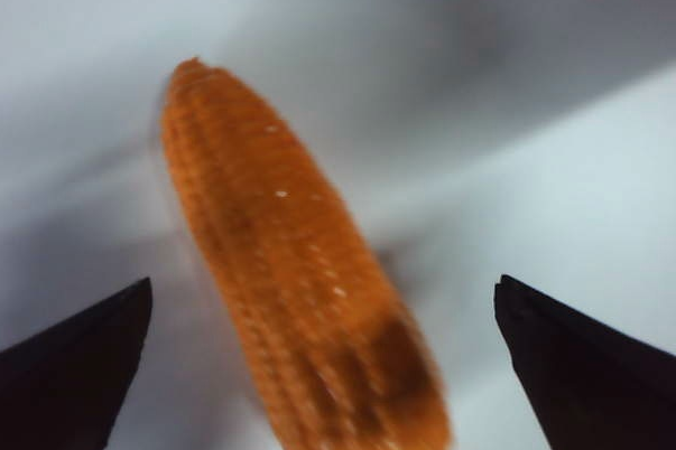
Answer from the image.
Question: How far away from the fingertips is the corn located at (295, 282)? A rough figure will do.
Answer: 1cm

